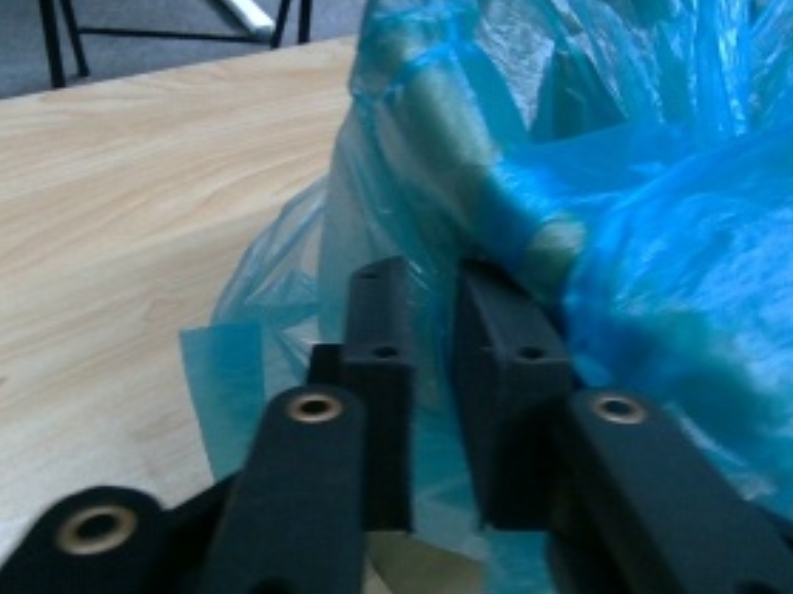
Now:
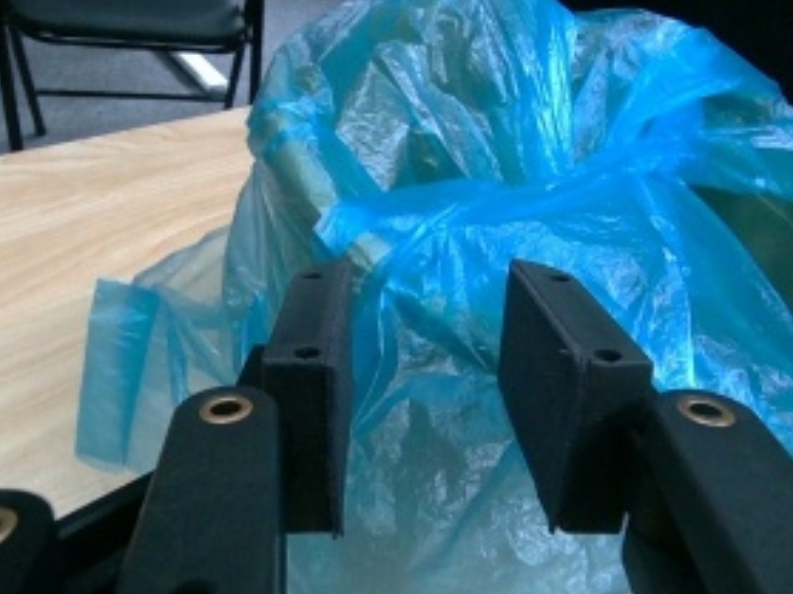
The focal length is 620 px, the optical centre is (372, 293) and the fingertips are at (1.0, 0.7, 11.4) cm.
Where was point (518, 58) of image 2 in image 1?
out of view
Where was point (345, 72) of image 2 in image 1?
out of view
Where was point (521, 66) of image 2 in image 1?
out of view
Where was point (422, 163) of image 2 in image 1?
[563, 94]
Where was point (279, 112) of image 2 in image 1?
[403, 27]
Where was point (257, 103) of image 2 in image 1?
[368, 19]
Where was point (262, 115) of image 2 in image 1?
[377, 36]
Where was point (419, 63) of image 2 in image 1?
out of view
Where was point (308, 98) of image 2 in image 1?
out of view
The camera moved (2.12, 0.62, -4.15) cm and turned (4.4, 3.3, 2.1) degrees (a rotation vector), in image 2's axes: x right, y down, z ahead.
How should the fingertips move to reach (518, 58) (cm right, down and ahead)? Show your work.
Same point in image 1: out of view, so can't triangulate
Depth: about 20.9 cm
Right of the camera = (x - centre x) * depth / focal length = (518 - 372) * 20.9 / 620 = 4.9 cm
Down from the camera = (y - centre y) * depth / focal length = (58 - 293) * 20.9 / 620 = -7.9 cm
From the fingertips = (right, down, depth) - fingertips = (4.9, -7.9, 20.9) - (1.0, 0.7, 11.4) = (3.9, -8.6, 9.5) cm
Between the fingers? no
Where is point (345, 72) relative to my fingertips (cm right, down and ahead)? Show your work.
Same point in image 1: out of view, so can't triangulate
Depth: about 18.8 cm
Right of the camera = (x - centre x) * depth / focal length = (345 - 372) * 18.8 / 620 = -0.8 cm
Down from the camera = (y - centre y) * depth / focal length = (72 - 293) * 18.8 / 620 = -6.7 cm
From the fingertips = (right, down, depth) - fingertips = (-0.8, -6.7, 18.8) - (1.0, 0.7, 11.4) = (-1.8, -7.4, 7.4) cm
Between the fingers? no
